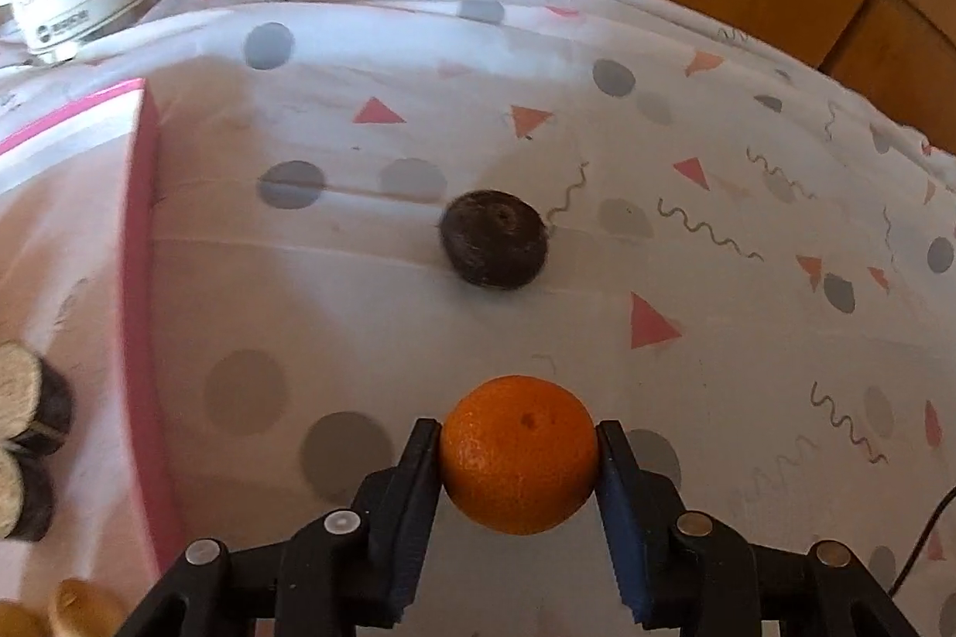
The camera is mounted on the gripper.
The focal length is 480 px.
From the image, the width of the dark brown round fruit @ (x=495, y=241) is estimated at 4.0cm.
